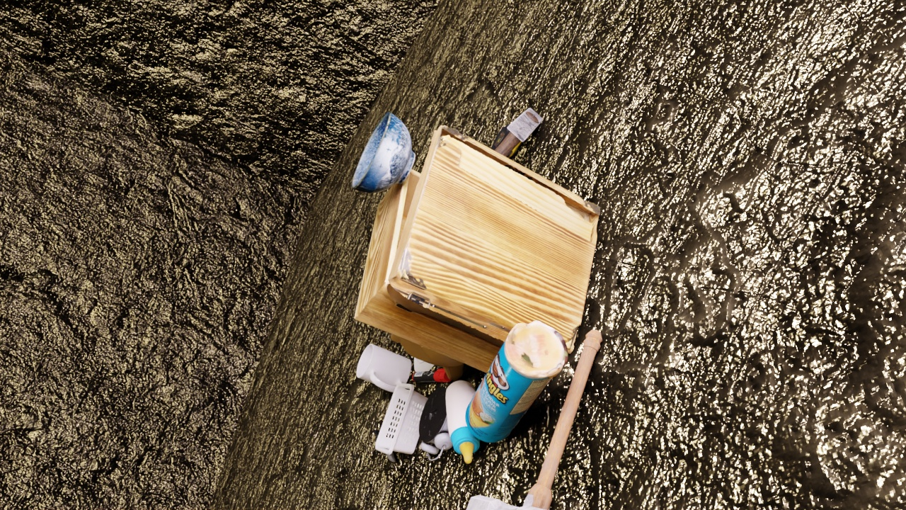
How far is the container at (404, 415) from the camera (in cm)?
119.4
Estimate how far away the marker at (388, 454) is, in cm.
126.9
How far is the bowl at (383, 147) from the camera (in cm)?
89.1
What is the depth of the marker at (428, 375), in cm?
120.8
